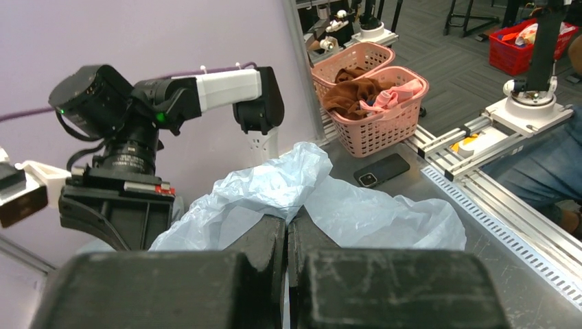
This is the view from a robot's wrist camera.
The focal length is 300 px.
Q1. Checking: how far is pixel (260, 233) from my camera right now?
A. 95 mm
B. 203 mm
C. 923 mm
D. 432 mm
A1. A.

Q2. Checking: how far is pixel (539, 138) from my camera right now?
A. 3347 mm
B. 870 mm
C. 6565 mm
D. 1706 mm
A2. B.

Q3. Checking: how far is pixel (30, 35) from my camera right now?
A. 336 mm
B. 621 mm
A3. B.

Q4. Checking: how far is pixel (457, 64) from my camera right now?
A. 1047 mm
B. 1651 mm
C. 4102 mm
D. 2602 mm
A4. D.

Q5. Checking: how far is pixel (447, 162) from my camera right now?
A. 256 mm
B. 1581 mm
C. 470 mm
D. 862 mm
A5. D.

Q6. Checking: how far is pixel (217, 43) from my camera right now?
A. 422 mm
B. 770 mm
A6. B.

